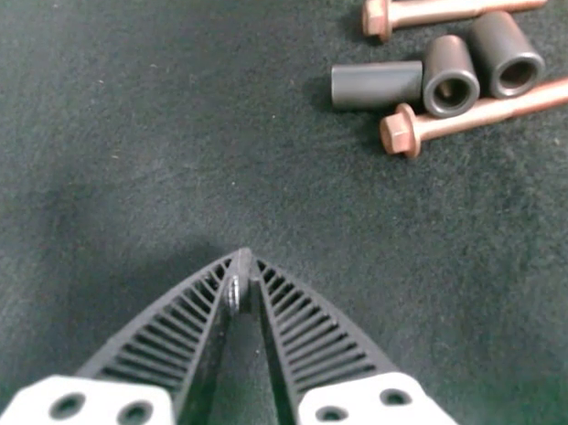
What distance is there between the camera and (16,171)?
0.613ft

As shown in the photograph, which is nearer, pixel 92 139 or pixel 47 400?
pixel 47 400

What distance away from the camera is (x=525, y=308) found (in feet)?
0.443

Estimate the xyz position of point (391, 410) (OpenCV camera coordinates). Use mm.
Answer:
(19, 35, 74)

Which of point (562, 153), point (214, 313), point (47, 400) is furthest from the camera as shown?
point (562, 153)

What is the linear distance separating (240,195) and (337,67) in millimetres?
63

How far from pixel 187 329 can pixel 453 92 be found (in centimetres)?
12.2

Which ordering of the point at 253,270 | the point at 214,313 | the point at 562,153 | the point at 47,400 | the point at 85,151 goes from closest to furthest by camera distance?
1. the point at 47,400
2. the point at 214,313
3. the point at 253,270
4. the point at 562,153
5. the point at 85,151

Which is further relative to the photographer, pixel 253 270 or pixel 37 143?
pixel 37 143

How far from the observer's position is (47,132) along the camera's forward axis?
19.1cm

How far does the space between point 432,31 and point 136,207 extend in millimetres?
145

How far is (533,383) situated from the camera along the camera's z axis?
0.419ft

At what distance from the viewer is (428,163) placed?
157 millimetres

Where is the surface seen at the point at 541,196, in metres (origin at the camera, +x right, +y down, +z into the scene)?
(0.091, -0.005, 0.146)

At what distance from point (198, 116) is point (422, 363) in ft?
0.430

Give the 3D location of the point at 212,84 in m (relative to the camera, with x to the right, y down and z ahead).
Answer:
(-0.032, -0.057, 0.185)

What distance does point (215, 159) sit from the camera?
172 mm

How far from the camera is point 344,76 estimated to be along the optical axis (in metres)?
0.159

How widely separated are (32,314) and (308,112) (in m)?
0.137

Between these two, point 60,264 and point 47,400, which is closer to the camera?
point 47,400

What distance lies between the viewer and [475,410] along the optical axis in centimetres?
12.8

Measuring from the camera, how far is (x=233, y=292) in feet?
0.385

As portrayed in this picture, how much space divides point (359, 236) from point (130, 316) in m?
0.091
